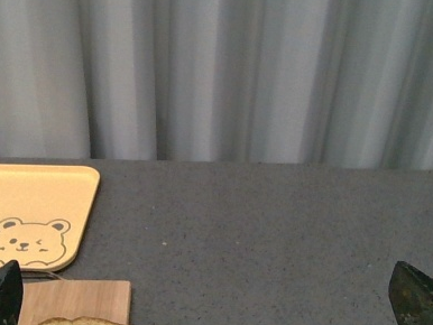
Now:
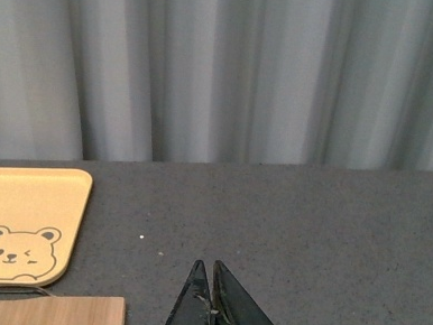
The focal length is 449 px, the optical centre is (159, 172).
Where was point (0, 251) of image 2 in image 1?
[13, 240]
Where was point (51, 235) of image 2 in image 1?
[60, 227]
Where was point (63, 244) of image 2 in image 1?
[72, 235]
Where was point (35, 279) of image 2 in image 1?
[46, 265]
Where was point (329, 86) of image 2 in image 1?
[325, 89]
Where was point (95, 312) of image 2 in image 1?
[103, 294]
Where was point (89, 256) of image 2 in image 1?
[96, 245]
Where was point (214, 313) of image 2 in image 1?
on the gripper
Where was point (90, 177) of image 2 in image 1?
[97, 174]
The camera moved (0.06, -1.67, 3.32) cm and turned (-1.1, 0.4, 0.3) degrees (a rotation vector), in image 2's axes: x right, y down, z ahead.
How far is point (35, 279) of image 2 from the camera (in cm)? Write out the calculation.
In image 1: (46, 265)
Lens distortion: small
Without the rotation = (46, 265) rotated by (1.1, -0.4, -0.3) degrees = (44, 257)
Shift in y = 257 - 279 = -22 px
Pixels from centre = 257 - 172 = 85 px
Depth = (focal length * move down - pixels from centre * move ahead) / shift = (449 * (-1.67) - 85 * 3.32) / (-22) = (-749.83 - 282.2) / (-22) = -1032.03 / (-22) = 46.9 cm
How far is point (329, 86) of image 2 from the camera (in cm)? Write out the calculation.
In image 1: (325, 89)
Lens distortion: small
Without the rotation = (325, 89) rotated by (1.1, -0.4, -0.3) degrees = (322, 79)
Shift in x = 322 - 329 = -7 px, too small to triangulate
Estimated depth: about 65.3 cm
